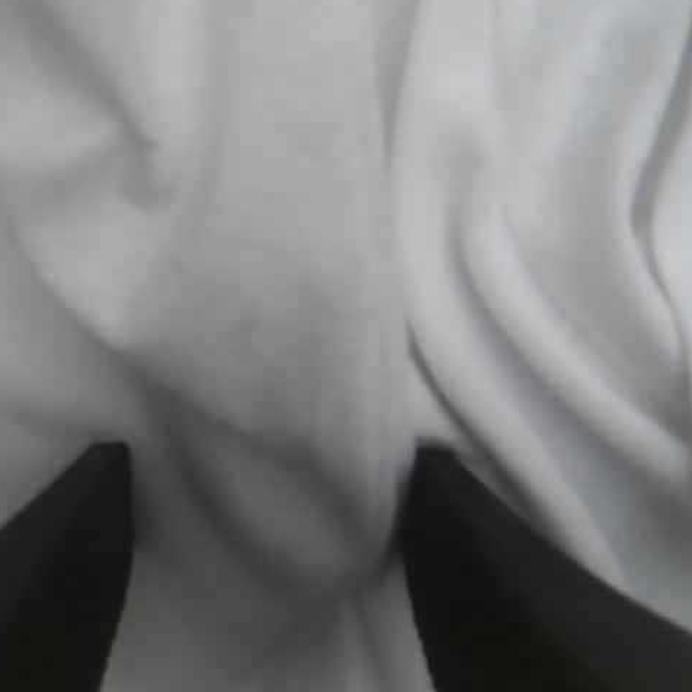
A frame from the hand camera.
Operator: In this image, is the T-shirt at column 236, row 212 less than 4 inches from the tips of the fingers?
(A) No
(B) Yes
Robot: B
